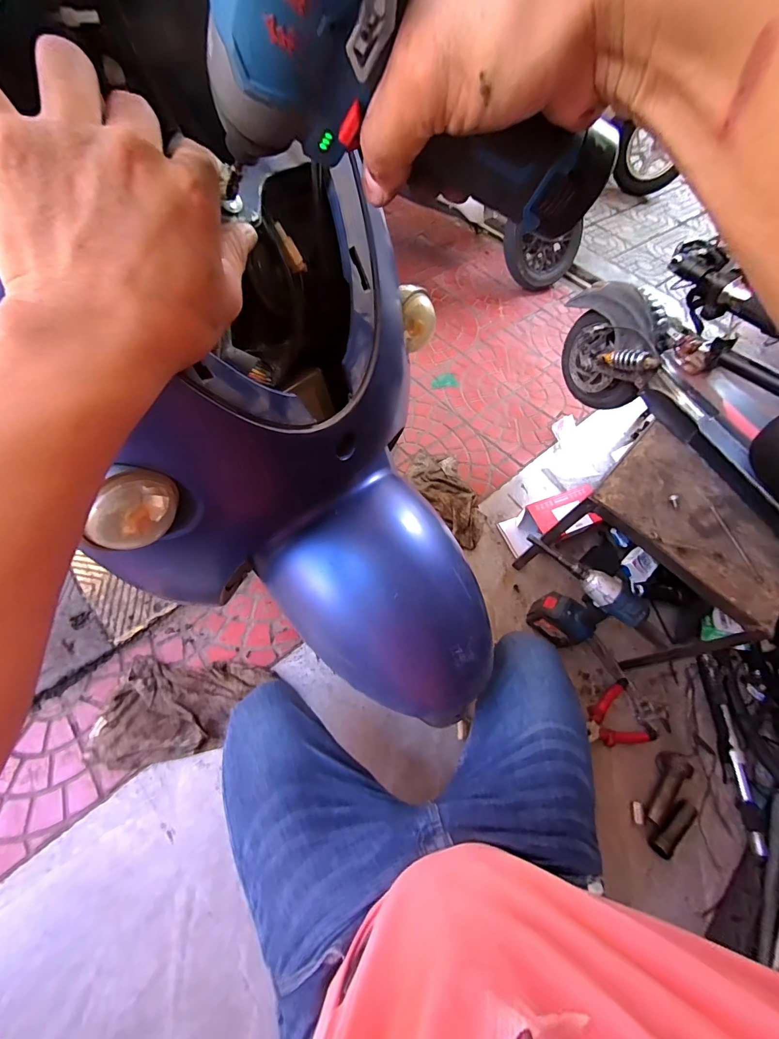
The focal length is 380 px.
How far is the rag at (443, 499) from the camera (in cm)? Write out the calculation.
Edge pixels: (414, 457), (480, 539)
Physical size ≈ 30.0 cm
Size in the image = √((480 − 414)² + (539 − 457)²) = 105 px
Depth = focal length × physical size / size in the image = 380 × 30.0 / 105 = 108.6 cm
